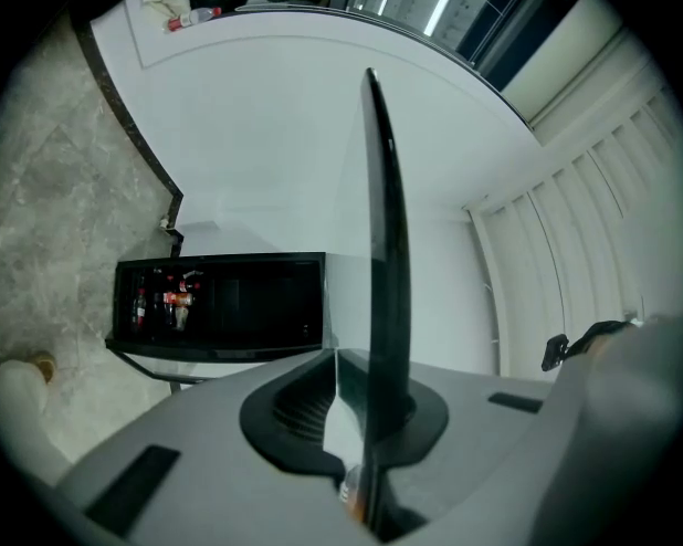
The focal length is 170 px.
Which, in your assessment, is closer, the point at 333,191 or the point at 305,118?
the point at 305,118

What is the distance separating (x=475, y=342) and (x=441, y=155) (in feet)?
5.41

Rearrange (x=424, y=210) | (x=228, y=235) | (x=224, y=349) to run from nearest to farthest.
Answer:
(x=224, y=349) < (x=228, y=235) < (x=424, y=210)

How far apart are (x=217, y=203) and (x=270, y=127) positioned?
2.105ft

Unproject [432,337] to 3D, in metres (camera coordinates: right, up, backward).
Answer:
(0.746, -0.531, -1.225)

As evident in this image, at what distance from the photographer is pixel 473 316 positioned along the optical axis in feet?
4.43

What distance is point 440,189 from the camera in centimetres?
120.5

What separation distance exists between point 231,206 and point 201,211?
21.2 cm

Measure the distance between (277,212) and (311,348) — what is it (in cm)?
91.5

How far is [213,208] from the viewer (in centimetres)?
91.8

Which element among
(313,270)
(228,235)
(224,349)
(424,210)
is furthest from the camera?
(424,210)

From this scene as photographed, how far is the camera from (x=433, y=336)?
1228 mm

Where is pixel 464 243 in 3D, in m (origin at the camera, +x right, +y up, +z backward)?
(1.279, 0.300, -1.496)

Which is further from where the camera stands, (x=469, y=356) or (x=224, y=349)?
(x=469, y=356)

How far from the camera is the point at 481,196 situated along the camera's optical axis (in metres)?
1.28

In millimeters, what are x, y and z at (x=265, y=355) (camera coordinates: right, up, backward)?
(-257, -282, -507)

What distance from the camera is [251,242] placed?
1.01 meters

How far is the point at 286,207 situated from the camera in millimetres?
1082

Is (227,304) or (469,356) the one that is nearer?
(227,304)

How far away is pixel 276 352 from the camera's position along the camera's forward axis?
0.52 metres

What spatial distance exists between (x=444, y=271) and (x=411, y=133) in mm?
1134

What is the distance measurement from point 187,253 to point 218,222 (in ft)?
1.03

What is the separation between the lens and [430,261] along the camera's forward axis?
1354 mm
